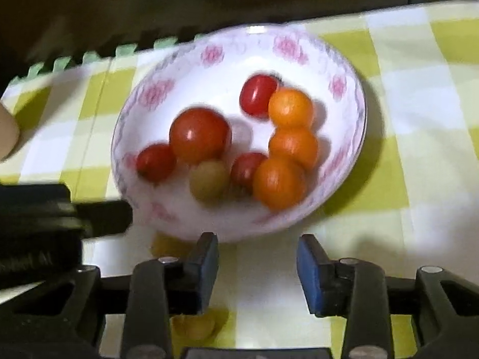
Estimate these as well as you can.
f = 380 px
Input: Any idea how wide the large red tomato is? No need to be exact. Tell me briefly.
Output: Maybe 43 millimetres.
Input: What's the range from the camera to the large red tomato? No need to be exact. Tell me briefly.
Output: The depth is 249 millimetres.
Input: Estimate depth: the yellow fruit. No need to be exact. Tell me briefly.
Output: It's 239 millimetres away.
